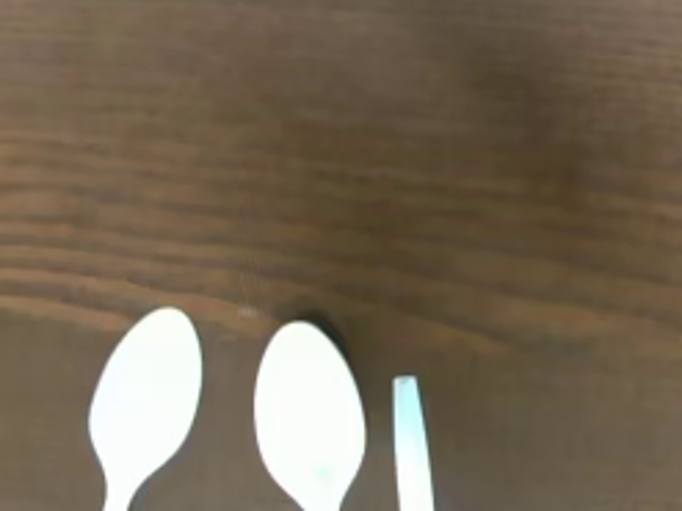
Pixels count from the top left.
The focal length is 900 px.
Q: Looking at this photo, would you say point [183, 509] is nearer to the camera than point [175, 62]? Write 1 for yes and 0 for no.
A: 1
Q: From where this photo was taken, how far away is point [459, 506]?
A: Approx. 30.9 centimeters.
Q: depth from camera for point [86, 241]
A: Approx. 35.5 centimeters.
